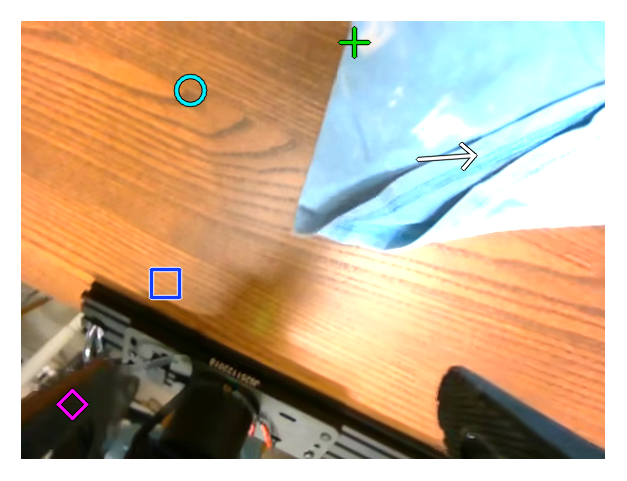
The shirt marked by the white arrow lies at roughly 8.0 in from the camera.
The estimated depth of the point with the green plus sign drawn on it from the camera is 7.4 in.
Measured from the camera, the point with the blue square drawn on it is 12.5 in away.
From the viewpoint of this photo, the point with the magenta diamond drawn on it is 2.9 in away.
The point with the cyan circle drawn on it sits 8.8 in from the camera.
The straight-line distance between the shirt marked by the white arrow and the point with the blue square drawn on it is 9.7 in.
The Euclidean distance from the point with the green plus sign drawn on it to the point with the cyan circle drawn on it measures 3.8 in.
